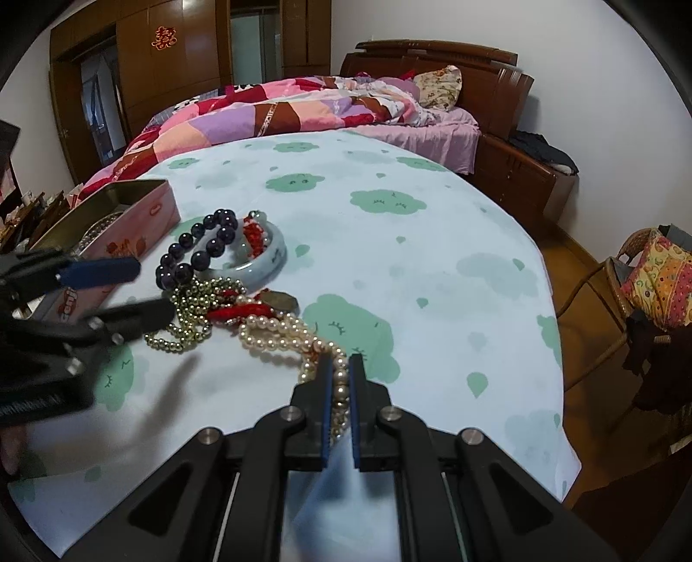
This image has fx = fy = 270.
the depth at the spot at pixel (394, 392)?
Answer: Around 0.117 m.
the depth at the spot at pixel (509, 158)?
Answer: Around 1.028 m.
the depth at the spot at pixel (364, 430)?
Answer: Around 0.073 m.
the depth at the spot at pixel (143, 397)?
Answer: Around 0.113 m.
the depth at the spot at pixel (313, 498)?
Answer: Around 0.084 m.
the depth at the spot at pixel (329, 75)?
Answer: Around 2.566 m.
